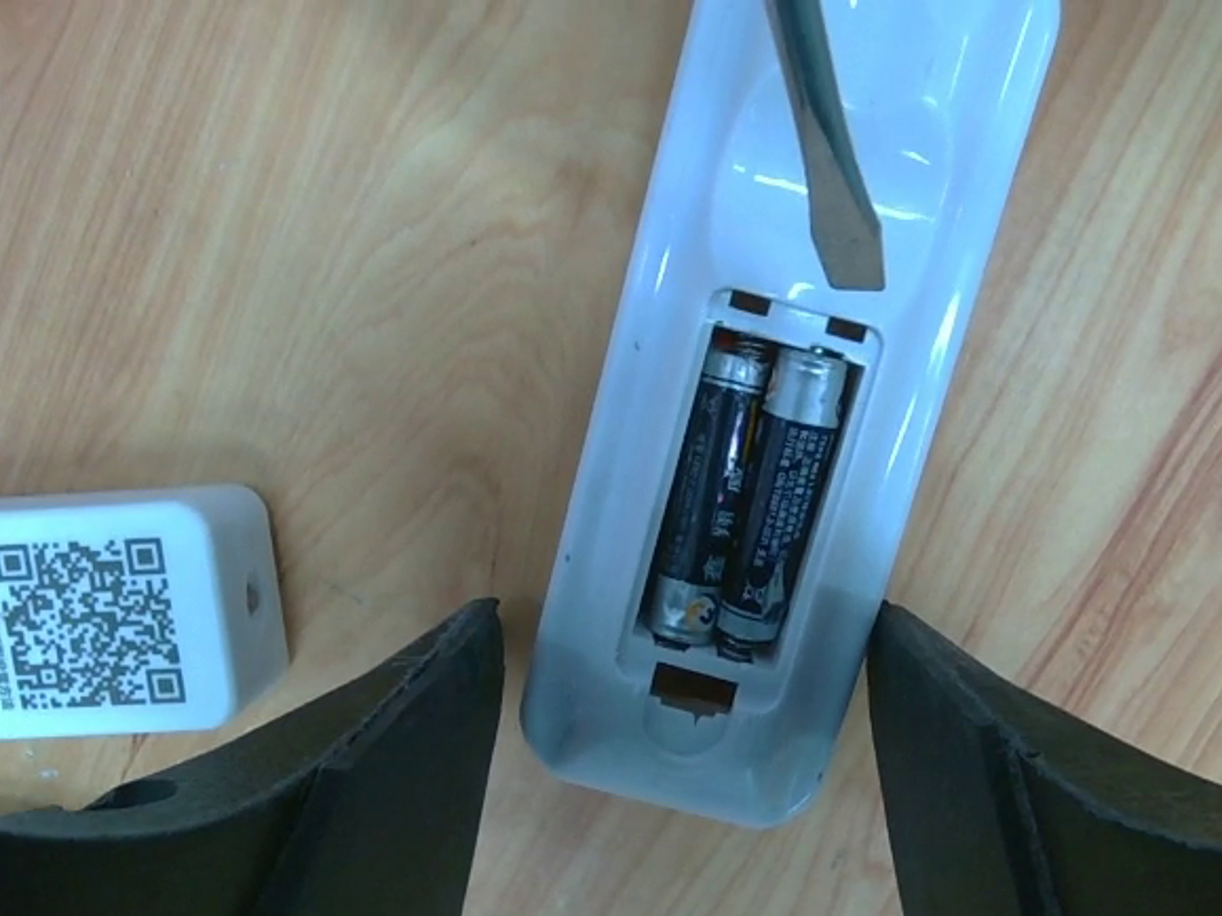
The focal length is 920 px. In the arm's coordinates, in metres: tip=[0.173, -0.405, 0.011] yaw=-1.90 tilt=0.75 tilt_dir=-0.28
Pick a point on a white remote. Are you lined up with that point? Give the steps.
White remote: at (32, 617)
Where the gripper would land if it went straight down: (683, 621)
Offset right in the picture ≈ -0.094 m
Offset up in the picture ≈ 0.003 m
Picture right, in the arm's axes = (cos(yaw), sin(yaw)) = (cos(-1.90), sin(-1.90)) = (-0.323, -0.946)
Picture up, in the arm's axes = (-sin(yaw), cos(yaw)) = (0.946, -0.323)
Move = offset right × picture right + offset up × picture up = -0.094 × (-0.323, -0.946) + 0.003 × (0.946, -0.323) = (0.033, 0.088) m
Goal = tip + move = (0.173, -0.405) + (0.033, 0.088) = (0.206, -0.317) m
Length of the move = √(0.033² + 0.088²) = 0.094 m
Lined up (within 0.02 m)? 0.094 ≥ 0.02, so no
